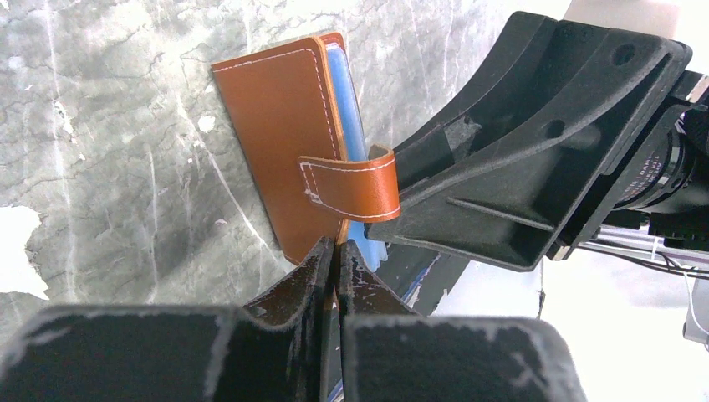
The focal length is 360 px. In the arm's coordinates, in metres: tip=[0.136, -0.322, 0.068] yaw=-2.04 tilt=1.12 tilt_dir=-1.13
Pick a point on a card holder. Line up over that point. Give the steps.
Card holder: at (272, 126)
Going straight down, the gripper lands at: (248, 228)
Gap right in the image ~ -0.012 m, ignoring height (the point only appears right of the landing spot because of the viewpoint)
Gap up in the image ~ 0.049 m
Image right, in the arm's axes = (cos(yaw), sin(yaw)) = (cos(-2.04), sin(-2.04)) = (-0.452, -0.892)
Image up, in the arm's axes = (-sin(yaw), cos(yaw)) = (0.892, -0.452)
Move = gap right * image right + gap up * image up = -0.012 * (-0.452, -0.892) + 0.049 * (0.892, -0.452) = (0.049, -0.011) m
New position = tip + move = (0.136, -0.322) + (0.049, -0.011) = (0.185, -0.333) m
Distance to move = sqrt(0.049**2 + (-0.011)**2) = 0.050 m
Already lined up (within 0.02 m)? 0.050 >= 0.02, so no
